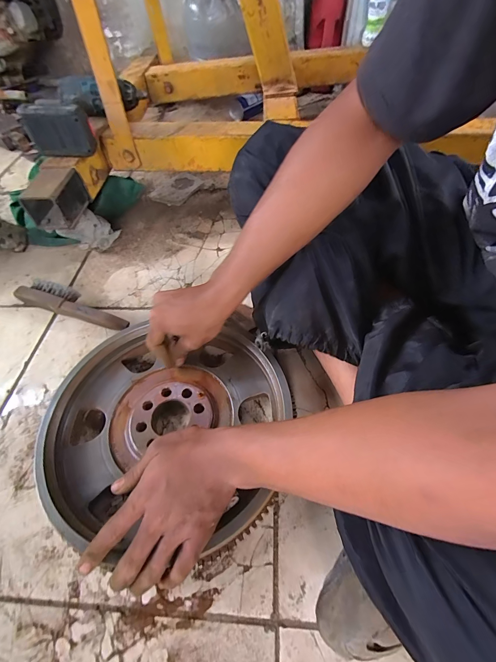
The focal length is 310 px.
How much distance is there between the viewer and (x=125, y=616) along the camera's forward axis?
31.0cm

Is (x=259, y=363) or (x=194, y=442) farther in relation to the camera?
(x=259, y=363)

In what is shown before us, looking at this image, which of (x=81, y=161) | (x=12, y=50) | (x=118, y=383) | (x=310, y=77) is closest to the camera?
(x=118, y=383)

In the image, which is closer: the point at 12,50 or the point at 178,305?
the point at 178,305

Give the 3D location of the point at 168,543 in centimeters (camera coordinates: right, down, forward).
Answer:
(-7.4, 19.7, 28.8)

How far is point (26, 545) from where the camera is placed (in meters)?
0.349

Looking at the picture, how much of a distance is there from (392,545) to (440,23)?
0.354 meters

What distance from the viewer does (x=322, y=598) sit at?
0.253 metres

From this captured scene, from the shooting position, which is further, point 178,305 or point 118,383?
point 118,383

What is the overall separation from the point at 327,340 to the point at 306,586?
0.261 m

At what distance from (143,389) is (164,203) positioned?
521 mm

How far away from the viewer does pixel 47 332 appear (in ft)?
1.778

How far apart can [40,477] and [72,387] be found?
115 mm

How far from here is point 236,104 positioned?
101.4 cm

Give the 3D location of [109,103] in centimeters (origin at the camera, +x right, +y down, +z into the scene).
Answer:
(-26.0, -42.6, 57.9)

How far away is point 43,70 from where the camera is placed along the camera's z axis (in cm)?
119.8

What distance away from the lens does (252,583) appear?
31.9 cm

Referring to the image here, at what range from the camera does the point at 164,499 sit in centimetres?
29.4

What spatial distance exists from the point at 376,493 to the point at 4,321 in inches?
25.47

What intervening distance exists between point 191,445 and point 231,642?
186 millimetres

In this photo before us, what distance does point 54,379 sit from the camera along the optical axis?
1.570 feet

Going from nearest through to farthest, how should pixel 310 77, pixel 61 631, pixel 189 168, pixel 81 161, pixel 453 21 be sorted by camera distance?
1. pixel 453 21
2. pixel 61 631
3. pixel 81 161
4. pixel 189 168
5. pixel 310 77

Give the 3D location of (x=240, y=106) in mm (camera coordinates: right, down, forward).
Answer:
(-24, -728, 1004)
